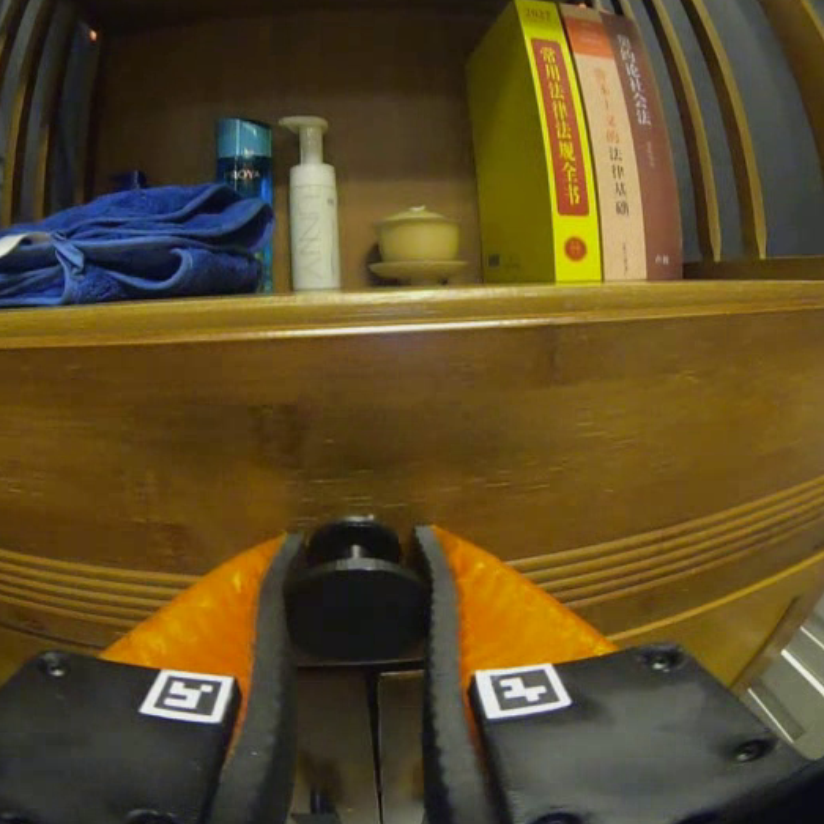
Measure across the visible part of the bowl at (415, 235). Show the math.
Physical size ≈ 7.2 cm
Opposite edges: (379, 235), (459, 232)
Apparent size = √((459 - 379)² + (235 - 232)²) = 80 px
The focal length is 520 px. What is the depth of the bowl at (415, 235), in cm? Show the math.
Distance from the camera = focal length × physical size / apparent size = 520 × 7.2 / 80 = 46.8 cm
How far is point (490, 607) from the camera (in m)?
0.098
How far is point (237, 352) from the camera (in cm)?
13.7
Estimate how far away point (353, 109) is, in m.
0.516
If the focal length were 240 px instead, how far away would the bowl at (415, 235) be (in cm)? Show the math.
Distance from the camera = focal length × physical size / apparent size = 240 × 7.2 / 80 = 21.6 cm
